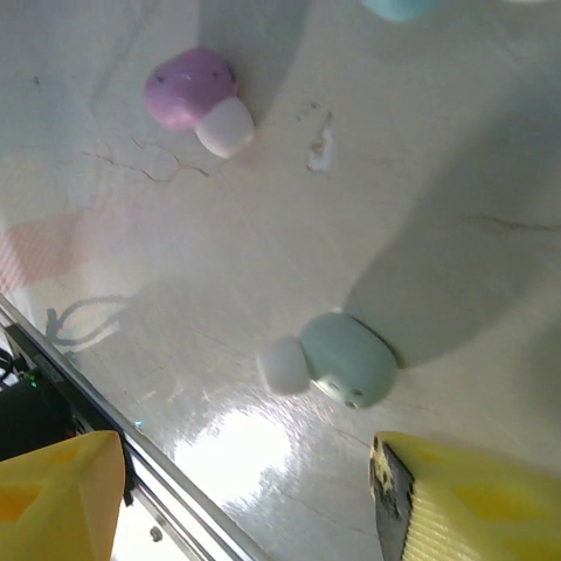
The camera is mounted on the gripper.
Q1. right or left: the purple earbud located at (x=192, y=96) position relative to gripper in the photo?
A1. left

Q2. In this photo, with respect to the mint earbud located at (x=344, y=359), does the purple earbud located at (x=192, y=96) appear left or right?
A2. left

Q3. On screen, is the mint earbud located at (x=344, y=359) positioned down or up compared with the purple earbud located at (x=192, y=96)?
A3. down

